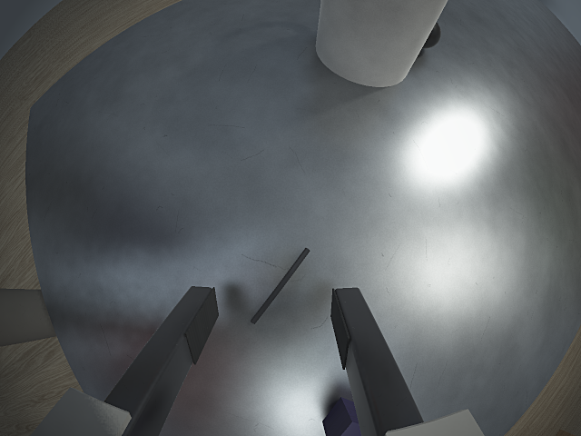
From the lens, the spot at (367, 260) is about 5.9 in away.
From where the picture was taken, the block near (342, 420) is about 4.2 in away.
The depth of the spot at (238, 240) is 5.9 in.
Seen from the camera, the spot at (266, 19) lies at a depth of 7.7 in.
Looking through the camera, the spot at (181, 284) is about 5.7 in away.
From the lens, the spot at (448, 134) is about 6.7 in away.
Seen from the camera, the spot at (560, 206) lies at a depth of 6.4 in.
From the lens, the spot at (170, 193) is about 6.1 in away.
